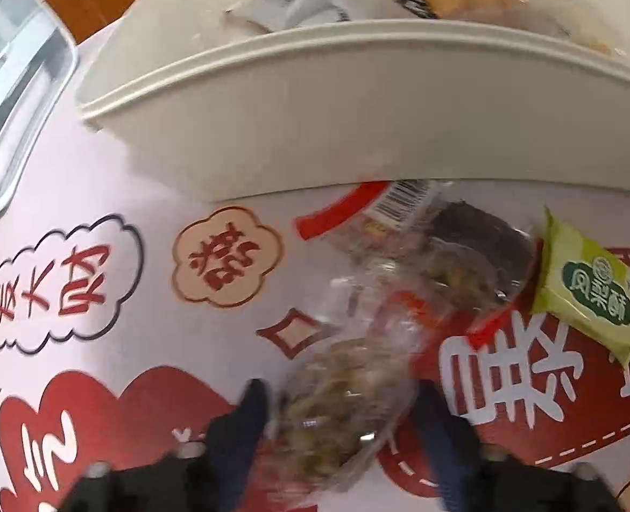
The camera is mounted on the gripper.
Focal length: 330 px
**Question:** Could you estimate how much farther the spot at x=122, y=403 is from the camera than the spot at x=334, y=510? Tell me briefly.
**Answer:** Estimated 3.1 centimeters.

